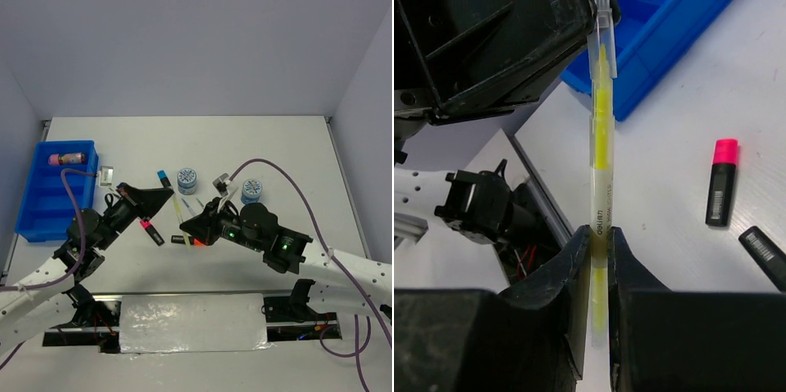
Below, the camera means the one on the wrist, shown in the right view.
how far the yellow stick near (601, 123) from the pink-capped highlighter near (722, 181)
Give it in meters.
About 0.268 meters apart.
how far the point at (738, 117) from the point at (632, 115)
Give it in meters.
About 0.165 meters apart.
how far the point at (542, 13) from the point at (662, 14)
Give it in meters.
About 0.374 meters apart.
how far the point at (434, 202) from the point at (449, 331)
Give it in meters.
About 0.414 meters apart.
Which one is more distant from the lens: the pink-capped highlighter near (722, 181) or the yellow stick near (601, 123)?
the pink-capped highlighter
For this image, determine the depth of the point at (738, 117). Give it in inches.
That's 15.2 inches.
